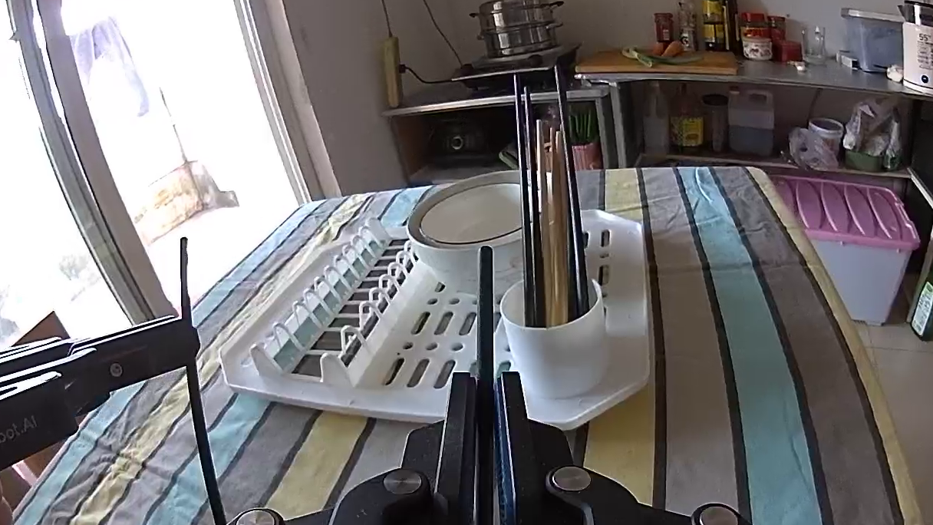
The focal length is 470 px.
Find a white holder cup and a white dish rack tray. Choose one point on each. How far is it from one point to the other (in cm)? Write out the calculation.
White holder cup: at (561, 361), depth ≈ 28.9 cm
White dish rack tray: at (318, 337), depth ≈ 43.1 cm
Gap across the image ≈ 20.5 cm
Depth gap = 43.1 − 28.9 = 14.2 cm
Total distance = √(gap across the image² + depth gap²) = √(20.5² + 14.2²) = 24.9 cm
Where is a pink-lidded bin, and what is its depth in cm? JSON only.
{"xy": [864, 236], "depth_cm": 95.4}
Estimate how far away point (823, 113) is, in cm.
122.5
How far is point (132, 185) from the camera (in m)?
2.64
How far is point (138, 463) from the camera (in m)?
0.32
